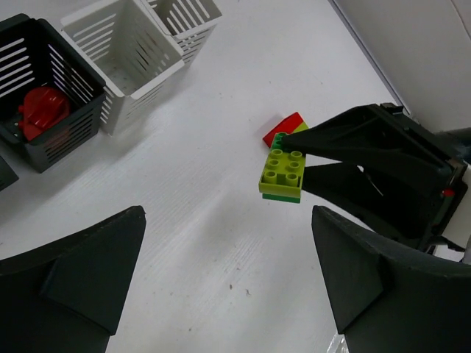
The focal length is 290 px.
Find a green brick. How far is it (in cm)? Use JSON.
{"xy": [267, 196], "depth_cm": 22.9}
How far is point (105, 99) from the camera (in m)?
0.243
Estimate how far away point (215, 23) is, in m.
0.313
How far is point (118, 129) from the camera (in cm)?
32.7
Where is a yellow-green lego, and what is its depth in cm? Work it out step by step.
Location: (283, 170)
Opposite edges: (265, 162), (304, 168)
Apparent size = √((304 - 265)² + (168 - 162)²) = 39 px
True size ≈ 3.1 cm
Distance from the camera = focal length · true size / apparent size = 290 · 3.1 / 39 = 23.1 cm
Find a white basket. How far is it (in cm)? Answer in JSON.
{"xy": [116, 36], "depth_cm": 31.5}
